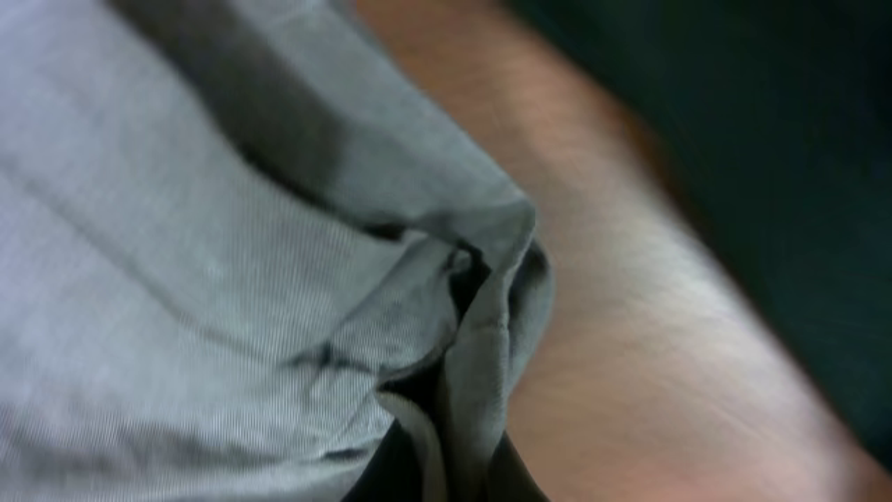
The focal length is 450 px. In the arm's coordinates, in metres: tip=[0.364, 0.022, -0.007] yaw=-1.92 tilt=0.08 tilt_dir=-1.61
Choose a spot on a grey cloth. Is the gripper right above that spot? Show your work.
Grey cloth: at (271, 255)
Where the gripper would land: (438, 386)
Error right in the picture ≈ -0.034 m
Error up in the picture ≈ 0.032 m
Picture right, in the arm's axes = (cos(yaw), sin(yaw)) = (cos(-1.92), sin(-1.92)) = (-0.342, -0.940)
Picture up, in the arm's axes = (-sin(yaw), cos(yaw)) = (0.940, -0.342)
Move = error right × picture right + error up × picture up = -0.034 × (-0.342, -0.940) + 0.032 × (0.940, -0.342) = (0.042, 0.021) m
Target = tip + move = (0.364, 0.022) + (0.042, 0.021) = (0.406, 0.043) m
Length of the move = √(0.042² + 0.021²) = 0.047 m
Lined up (within 0.02 m)? 0.047 ≥ 0.02, so no
